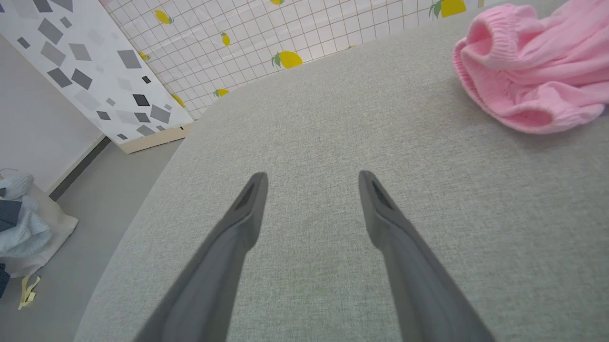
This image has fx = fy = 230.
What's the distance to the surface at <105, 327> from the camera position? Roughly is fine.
20 cm
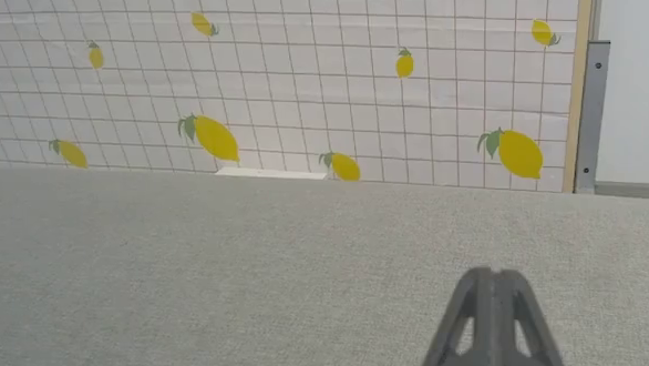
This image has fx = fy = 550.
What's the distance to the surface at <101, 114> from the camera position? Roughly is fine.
124 cm
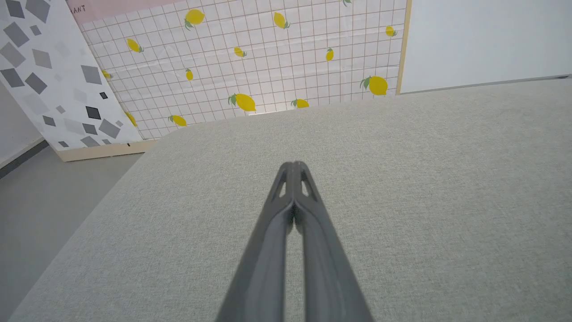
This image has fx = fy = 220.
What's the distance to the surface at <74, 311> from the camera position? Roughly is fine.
20 cm
